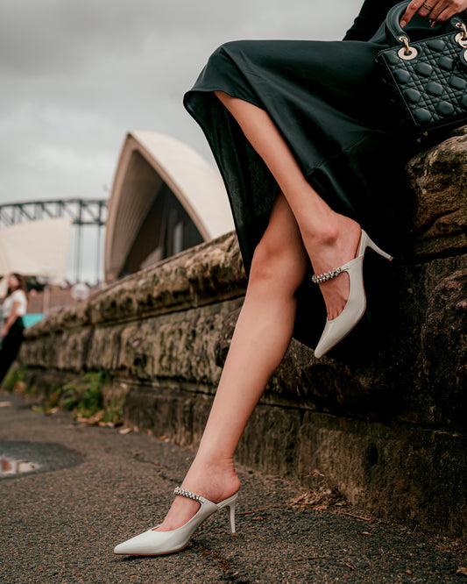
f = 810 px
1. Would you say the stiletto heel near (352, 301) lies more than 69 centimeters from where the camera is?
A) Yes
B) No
A)
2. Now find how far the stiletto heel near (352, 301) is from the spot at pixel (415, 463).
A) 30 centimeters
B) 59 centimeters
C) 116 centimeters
A)
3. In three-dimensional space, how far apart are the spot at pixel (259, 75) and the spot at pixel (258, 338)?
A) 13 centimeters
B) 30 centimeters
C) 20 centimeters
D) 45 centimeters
D)
